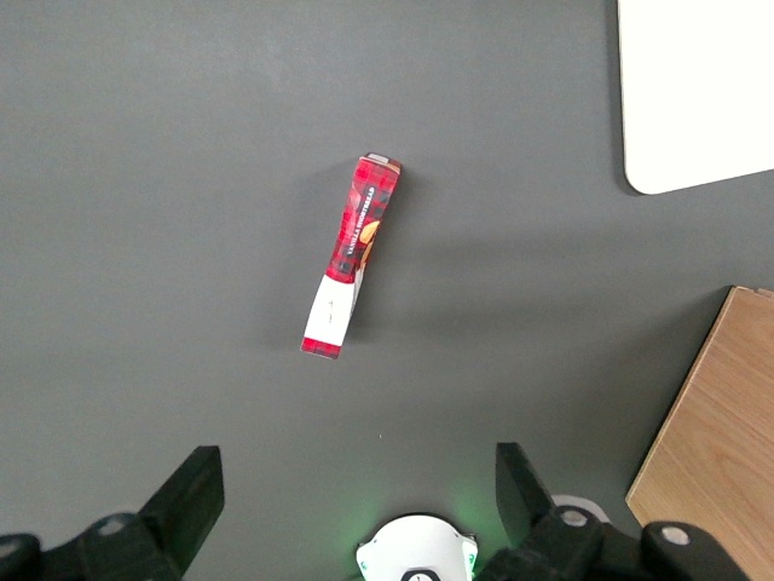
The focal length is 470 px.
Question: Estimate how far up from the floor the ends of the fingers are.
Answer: 41.6 centimetres

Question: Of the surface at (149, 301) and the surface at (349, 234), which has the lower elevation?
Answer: the surface at (149, 301)

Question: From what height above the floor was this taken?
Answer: 55.2 centimetres

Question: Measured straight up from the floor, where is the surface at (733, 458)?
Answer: 11.7 centimetres

